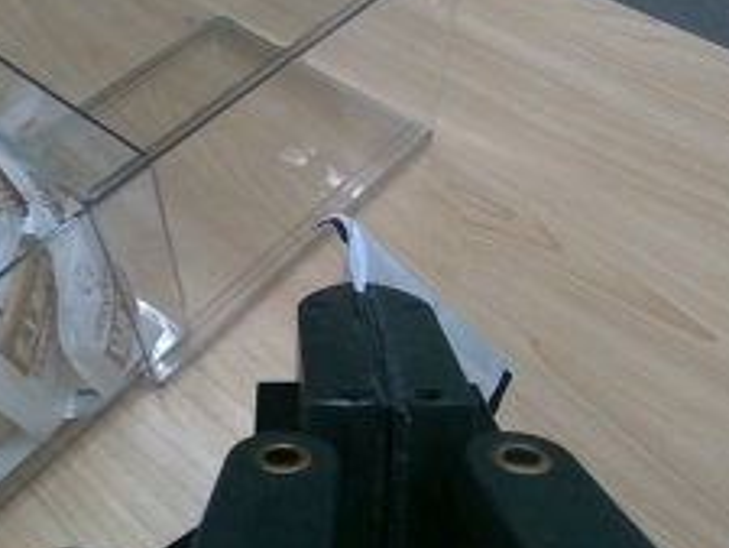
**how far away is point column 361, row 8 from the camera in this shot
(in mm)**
About 241 millimetres from the camera.

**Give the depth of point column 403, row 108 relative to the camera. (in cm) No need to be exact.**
That's 31 centimetres.

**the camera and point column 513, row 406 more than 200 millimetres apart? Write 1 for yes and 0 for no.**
1

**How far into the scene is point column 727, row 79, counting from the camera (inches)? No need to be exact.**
The depth is 16 inches.

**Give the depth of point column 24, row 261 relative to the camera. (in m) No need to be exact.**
It's about 0.22 metres away.

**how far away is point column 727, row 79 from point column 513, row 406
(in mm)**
Estimated: 242 millimetres.

